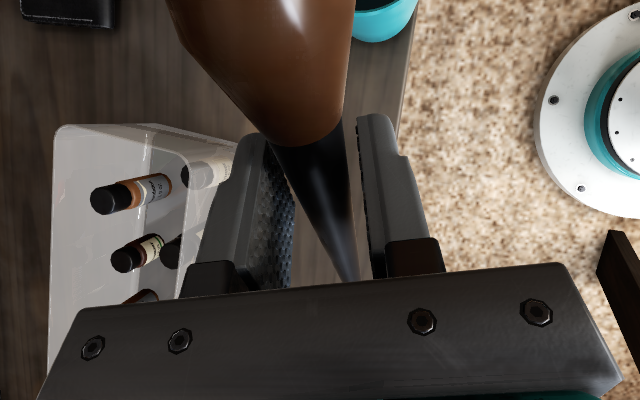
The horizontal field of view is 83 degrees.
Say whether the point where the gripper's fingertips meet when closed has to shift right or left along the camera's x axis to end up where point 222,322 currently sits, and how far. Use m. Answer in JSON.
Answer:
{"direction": "left", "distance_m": 0.019}

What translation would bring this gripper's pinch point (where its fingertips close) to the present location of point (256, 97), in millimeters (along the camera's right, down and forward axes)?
(-14, -8, -58)

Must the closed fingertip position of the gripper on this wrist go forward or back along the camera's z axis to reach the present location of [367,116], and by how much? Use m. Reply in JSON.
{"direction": "back", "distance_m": 0.018}

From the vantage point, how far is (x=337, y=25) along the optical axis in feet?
0.214

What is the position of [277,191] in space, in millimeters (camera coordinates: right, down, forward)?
(-14, -3, 120)

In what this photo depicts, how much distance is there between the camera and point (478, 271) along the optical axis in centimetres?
6.5

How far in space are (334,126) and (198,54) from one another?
1.46 inches

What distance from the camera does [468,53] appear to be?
99.2cm

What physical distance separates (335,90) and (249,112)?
2.0 cm

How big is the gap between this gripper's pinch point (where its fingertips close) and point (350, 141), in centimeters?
20.0

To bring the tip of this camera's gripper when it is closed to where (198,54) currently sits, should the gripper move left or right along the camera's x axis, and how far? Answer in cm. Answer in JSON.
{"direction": "left", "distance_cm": 2.3}

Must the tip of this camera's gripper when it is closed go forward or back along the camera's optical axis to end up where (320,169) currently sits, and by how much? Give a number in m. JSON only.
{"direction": "back", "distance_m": 0.029}

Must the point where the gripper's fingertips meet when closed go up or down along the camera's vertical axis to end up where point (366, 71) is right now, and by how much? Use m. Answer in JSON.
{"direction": "up", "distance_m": 0.097}

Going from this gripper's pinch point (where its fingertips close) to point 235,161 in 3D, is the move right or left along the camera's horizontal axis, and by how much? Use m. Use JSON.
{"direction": "left", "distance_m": 0.026}

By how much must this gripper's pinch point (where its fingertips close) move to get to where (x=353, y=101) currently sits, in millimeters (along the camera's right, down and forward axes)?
(28, -74, 187)

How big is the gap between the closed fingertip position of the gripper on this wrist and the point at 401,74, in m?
0.209

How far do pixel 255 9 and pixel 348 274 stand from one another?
5.24 inches

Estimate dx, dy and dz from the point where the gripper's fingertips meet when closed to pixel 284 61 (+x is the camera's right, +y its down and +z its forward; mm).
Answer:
(-7, -12, -66)

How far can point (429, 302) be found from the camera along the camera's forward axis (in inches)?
2.45

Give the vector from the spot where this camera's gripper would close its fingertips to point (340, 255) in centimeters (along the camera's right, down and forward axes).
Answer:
(0.8, 3.5, 2.1)
